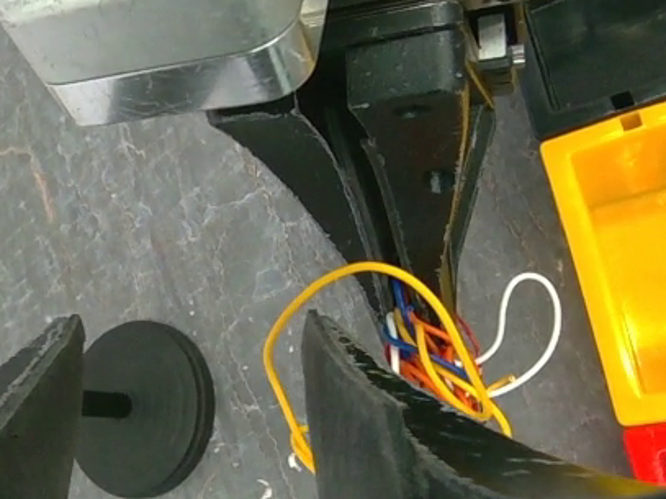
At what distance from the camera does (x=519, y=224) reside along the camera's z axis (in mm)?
396

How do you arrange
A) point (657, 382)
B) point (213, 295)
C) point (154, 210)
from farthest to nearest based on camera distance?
point (154, 210), point (213, 295), point (657, 382)

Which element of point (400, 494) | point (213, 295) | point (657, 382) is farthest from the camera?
point (213, 295)

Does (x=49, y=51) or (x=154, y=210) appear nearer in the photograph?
(x=49, y=51)

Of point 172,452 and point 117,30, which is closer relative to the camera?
point 117,30

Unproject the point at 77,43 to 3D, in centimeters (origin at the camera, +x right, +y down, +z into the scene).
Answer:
(-3.5, -2.8, 9.1)

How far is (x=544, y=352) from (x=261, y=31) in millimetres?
317

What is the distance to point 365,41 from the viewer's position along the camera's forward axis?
0.137 metres

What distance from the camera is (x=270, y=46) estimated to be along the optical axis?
9.2 cm

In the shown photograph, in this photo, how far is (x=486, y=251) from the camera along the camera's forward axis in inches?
15.70

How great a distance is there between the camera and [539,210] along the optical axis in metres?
0.394

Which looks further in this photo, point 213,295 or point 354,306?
point 213,295

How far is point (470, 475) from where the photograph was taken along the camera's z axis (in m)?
0.076

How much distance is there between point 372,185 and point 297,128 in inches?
1.40

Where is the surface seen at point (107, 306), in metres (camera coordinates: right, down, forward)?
(-0.163, 0.042, 0.492)

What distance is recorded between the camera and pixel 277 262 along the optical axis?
44.7 centimetres

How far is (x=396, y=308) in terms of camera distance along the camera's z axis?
0.208m

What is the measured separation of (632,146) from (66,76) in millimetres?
273

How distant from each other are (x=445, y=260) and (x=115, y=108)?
117 millimetres

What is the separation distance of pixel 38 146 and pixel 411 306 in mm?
459

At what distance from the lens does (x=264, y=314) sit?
1.447 feet

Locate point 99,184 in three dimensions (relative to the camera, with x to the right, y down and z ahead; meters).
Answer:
(-0.181, -0.051, 0.525)

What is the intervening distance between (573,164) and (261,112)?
8.37 inches
